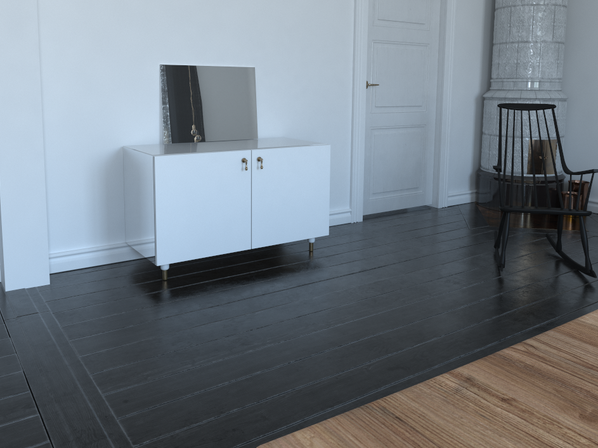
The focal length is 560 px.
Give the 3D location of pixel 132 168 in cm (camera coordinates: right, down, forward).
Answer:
(-99, -33, 329)

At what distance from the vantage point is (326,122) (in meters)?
4.28

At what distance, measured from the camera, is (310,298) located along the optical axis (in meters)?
3.03

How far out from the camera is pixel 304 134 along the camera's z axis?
4187 mm

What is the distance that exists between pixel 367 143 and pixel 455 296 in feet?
6.21

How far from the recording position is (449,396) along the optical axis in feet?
2.57

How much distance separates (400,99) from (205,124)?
6.23ft

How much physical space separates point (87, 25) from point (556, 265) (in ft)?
10.6

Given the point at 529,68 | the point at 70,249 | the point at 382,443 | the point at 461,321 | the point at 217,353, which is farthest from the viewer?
the point at 529,68

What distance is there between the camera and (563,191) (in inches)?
197

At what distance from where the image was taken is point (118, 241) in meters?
3.54

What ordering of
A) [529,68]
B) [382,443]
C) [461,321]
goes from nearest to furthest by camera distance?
[382,443], [461,321], [529,68]

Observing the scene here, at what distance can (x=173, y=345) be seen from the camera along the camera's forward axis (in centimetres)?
249

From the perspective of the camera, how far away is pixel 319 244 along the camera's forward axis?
399 cm

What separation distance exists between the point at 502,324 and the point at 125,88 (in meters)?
2.49

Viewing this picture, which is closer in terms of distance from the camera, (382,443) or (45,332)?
(382,443)

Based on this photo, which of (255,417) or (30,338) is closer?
(255,417)

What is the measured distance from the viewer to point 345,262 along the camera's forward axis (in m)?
3.61

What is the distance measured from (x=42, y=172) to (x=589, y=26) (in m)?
4.62

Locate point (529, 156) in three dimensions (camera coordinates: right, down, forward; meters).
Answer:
(2.02, -0.60, 4.89)

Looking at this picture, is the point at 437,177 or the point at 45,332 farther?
the point at 437,177

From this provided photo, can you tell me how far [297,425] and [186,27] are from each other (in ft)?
8.41

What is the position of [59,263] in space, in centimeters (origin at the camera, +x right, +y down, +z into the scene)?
(-142, 23, 334)
